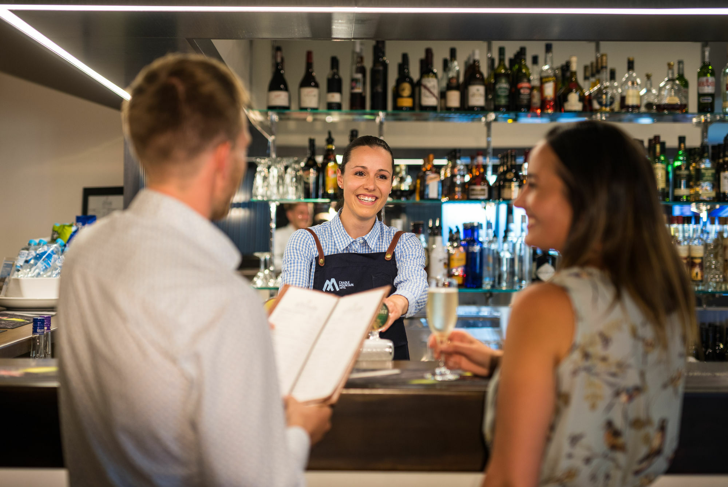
The menu page at (x=338, y=345) vs pixel (x=68, y=315), which is nearer the lens? Use a full sentence. Of the menu page at (x=338, y=345) and pixel (x=68, y=315), the one in front from the camera's view is pixel (x=68, y=315).
What's the straight distance from the champagne flute at (x=442, y=319) over to the menu page at (x=338, y=345)? Use a full sentence. A string stretched from the champagne flute at (x=442, y=319) to the menu page at (x=338, y=345) would measure 30 cm.
How much farther from the viewer is the champagne flute at (x=442, y=319) than pixel (x=205, y=135)? Use a full sentence. The depth of the champagne flute at (x=442, y=319) minus the depth of pixel (x=205, y=135) comes out to 44 cm.
